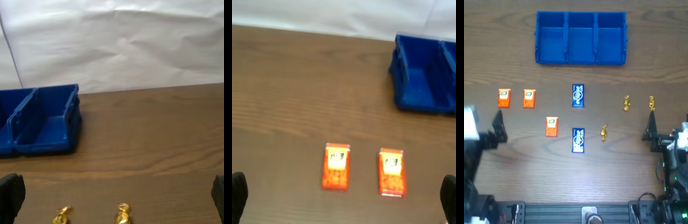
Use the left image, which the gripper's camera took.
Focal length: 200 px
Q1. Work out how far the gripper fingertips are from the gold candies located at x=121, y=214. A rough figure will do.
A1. It's 19 centimeters.

